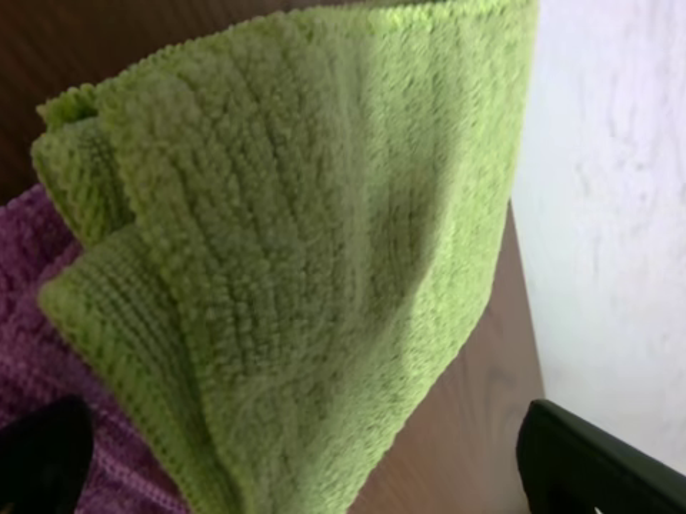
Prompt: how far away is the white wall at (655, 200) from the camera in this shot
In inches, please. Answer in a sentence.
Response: The white wall at (655, 200) has a depth from the camera of 14.3 in.

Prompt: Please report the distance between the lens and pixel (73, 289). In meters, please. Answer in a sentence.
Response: Pixel (73, 289) sits 0.065 m from the camera.

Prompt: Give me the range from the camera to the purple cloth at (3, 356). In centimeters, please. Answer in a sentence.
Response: Looking through the camera, the purple cloth at (3, 356) is about 8.6 cm away.

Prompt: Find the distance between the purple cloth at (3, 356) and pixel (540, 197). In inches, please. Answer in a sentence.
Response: In the real scene, the purple cloth at (3, 356) and pixel (540, 197) are separated by 15.6 in, point to point.

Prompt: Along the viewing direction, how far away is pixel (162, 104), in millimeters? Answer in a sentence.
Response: The camera sees pixel (162, 104) at a depth of 68 mm.

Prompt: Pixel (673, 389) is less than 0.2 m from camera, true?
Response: no

